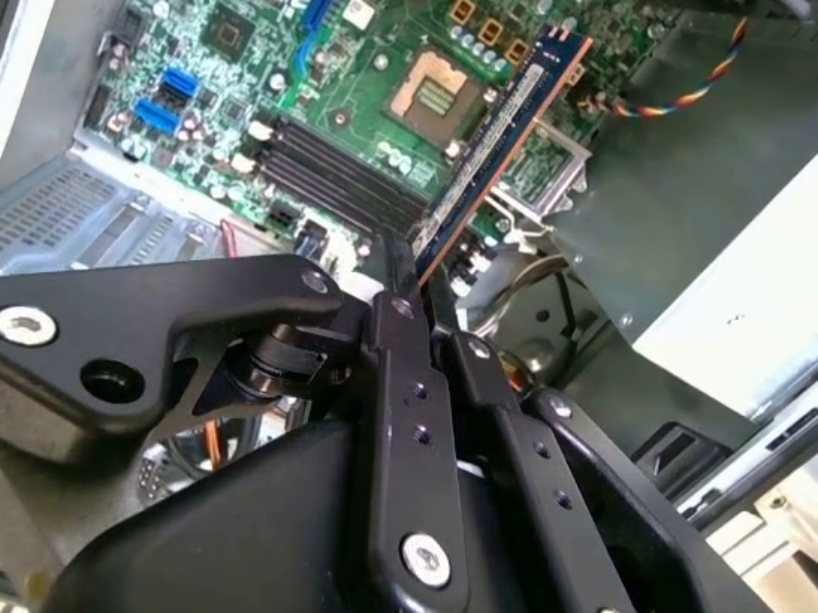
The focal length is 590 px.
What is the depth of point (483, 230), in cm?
36.7
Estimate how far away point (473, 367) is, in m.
0.12
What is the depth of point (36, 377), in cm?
6.2
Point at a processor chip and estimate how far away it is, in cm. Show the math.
Position in the image: (437, 100)
Endpoints: (407, 78), (470, 123)
Size in the image = √((470 − 407)² + (123 − 78)²) = 77 px
Real size ≈ 4.4 cm
Distance from the camera = focal length × real size / size in the image = 590 × 4.4 / 77 = 33.7 cm
